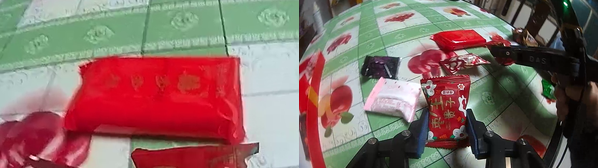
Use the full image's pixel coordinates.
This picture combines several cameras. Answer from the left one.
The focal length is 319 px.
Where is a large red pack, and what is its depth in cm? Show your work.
Position in the image: (160, 93)
Endpoints: (71, 97), (242, 100)
Span in pixels = √((242 - 71)² + (100 - 97)²) = 171 px
Actual span ≈ 9.8 cm
Depth = focal length × actual span / span in pixels = 319 × 9.8 / 171 = 18.3 cm
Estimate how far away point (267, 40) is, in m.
0.215
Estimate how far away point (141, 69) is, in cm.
18.8
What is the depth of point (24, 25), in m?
0.271
